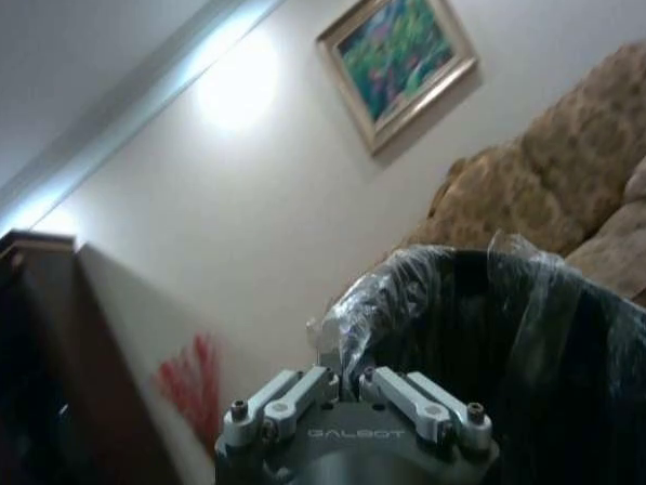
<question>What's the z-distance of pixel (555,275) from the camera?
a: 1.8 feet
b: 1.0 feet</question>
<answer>b</answer>
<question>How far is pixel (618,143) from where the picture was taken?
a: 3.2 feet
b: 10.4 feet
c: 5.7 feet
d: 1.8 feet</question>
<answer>c</answer>
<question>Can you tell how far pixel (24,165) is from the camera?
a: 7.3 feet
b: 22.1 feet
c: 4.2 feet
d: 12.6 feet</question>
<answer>a</answer>
